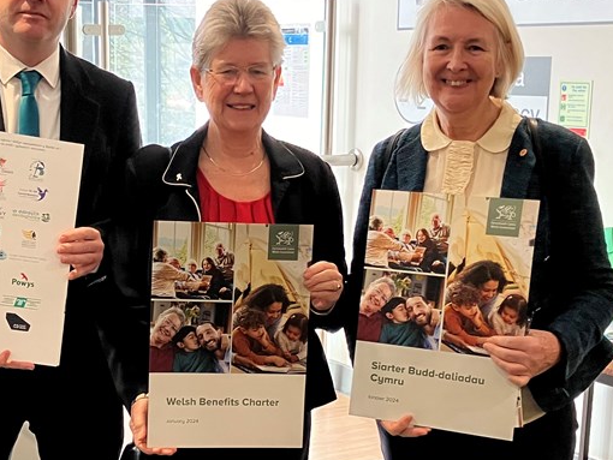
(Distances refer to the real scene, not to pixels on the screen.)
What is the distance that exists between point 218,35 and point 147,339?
1.90 ft

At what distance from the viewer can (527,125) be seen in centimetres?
223

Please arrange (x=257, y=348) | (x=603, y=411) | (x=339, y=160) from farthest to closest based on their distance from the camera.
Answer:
(x=339, y=160)
(x=603, y=411)
(x=257, y=348)

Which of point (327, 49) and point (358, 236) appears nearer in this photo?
point (358, 236)

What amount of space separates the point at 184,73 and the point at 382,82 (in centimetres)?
94

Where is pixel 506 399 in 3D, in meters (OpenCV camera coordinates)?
(0.37, 0.31, 2.11)

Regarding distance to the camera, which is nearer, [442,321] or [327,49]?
[442,321]

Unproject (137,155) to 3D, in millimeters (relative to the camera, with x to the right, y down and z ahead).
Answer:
(-324, -142, 2170)

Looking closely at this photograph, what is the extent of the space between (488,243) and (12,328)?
2.94ft

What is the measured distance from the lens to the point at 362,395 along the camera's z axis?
2190 millimetres

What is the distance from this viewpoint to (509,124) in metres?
2.21

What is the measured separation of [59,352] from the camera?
213 cm

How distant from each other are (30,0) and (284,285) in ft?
2.41

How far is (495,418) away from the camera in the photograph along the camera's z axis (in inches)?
83.5

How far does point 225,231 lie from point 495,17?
2.08 ft

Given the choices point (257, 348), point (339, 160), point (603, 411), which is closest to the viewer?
point (257, 348)

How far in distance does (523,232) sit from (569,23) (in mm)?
2479

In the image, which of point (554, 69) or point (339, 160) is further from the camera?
point (339, 160)

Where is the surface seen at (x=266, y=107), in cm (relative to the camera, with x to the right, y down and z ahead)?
(-8, -22, 210)

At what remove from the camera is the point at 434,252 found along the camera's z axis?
6.96 ft

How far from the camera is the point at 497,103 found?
7.33 ft

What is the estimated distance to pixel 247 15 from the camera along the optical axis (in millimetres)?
2036

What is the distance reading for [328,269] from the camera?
209 centimetres
